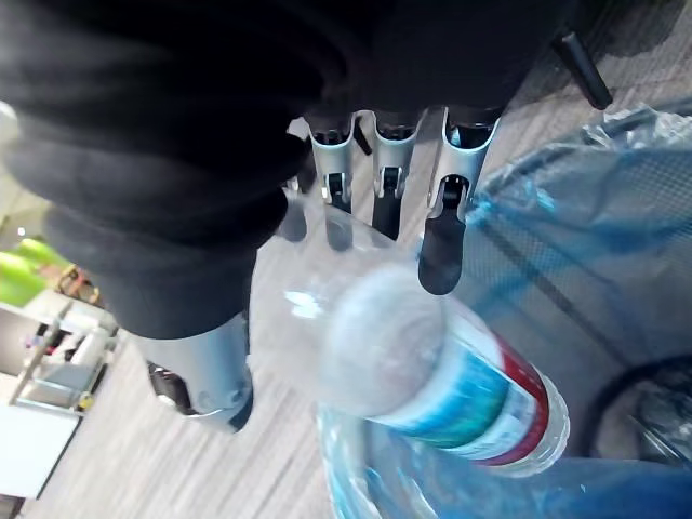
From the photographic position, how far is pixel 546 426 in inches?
5.54

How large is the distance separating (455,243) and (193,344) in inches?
3.86

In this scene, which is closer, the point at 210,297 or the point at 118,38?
the point at 118,38

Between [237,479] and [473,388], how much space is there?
30.84 inches

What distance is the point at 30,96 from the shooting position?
0.042 m

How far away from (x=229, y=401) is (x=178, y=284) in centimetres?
4.2

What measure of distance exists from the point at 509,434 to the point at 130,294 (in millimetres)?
140

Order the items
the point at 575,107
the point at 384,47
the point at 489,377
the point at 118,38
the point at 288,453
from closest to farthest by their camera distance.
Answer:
the point at 118,38, the point at 384,47, the point at 489,377, the point at 575,107, the point at 288,453

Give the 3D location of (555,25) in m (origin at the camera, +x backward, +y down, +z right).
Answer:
(-0.065, -0.050, 0.044)

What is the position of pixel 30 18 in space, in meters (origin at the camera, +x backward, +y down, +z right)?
(-0.036, -0.030, -0.036)

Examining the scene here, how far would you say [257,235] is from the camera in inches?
2.53

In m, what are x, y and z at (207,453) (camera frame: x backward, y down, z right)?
(-0.876, 0.491, -0.353)

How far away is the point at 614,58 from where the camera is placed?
43.2cm

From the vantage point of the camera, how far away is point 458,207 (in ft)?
0.462

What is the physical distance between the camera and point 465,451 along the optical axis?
0.130 meters

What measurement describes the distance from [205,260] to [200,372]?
33 mm

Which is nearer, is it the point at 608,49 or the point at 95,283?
the point at 95,283

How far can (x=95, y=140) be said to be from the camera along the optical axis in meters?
0.044

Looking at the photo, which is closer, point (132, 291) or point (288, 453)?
point (132, 291)

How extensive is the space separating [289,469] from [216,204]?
65.6cm

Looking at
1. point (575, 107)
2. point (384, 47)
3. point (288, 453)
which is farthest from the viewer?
point (288, 453)

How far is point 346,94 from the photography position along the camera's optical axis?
70 mm

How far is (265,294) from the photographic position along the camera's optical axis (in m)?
0.107
